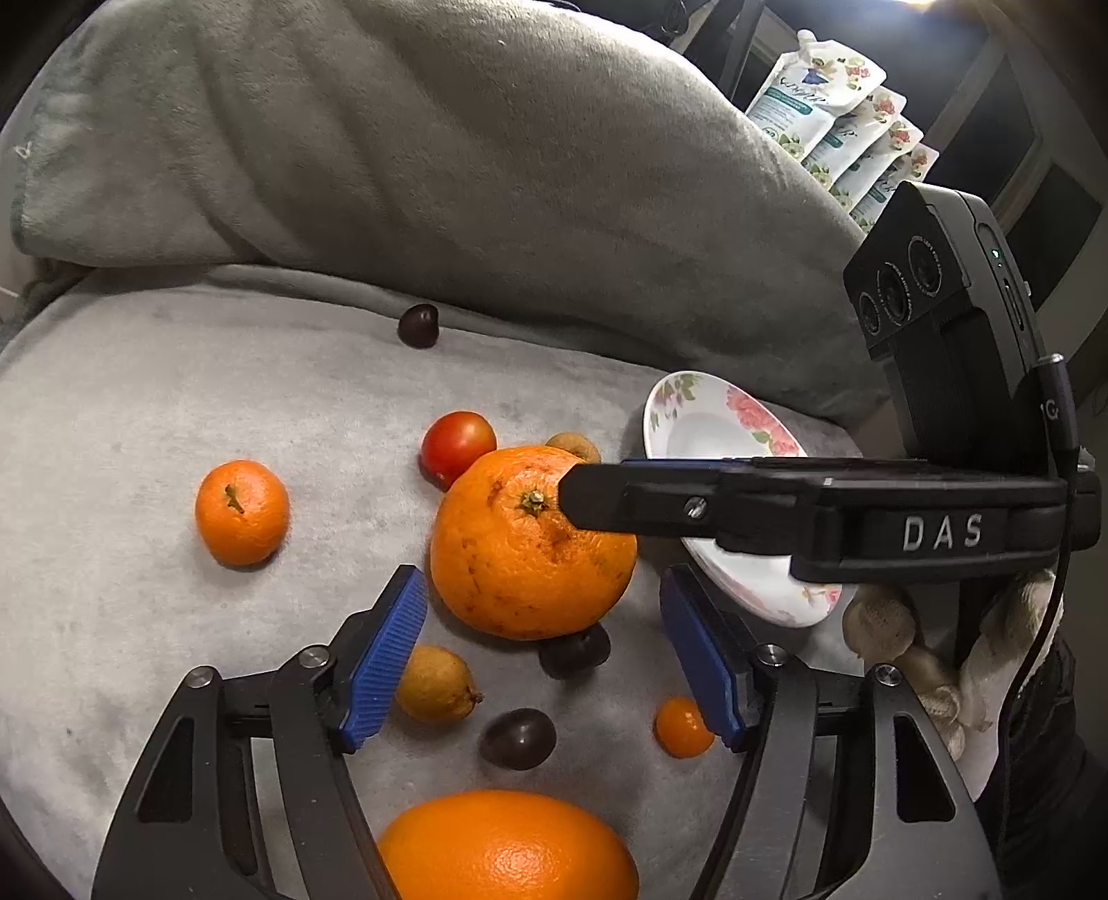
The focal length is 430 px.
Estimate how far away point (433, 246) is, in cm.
20.2
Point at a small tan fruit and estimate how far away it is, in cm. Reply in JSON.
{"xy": [436, 689], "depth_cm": 11.5}
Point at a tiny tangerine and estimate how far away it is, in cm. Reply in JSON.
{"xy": [240, 498], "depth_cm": 11.3}
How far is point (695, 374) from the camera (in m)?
0.27
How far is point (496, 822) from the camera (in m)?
0.08
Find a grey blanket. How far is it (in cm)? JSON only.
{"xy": [528, 163], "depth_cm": 16.9}
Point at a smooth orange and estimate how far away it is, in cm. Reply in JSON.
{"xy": [513, 570], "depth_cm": 12.1}
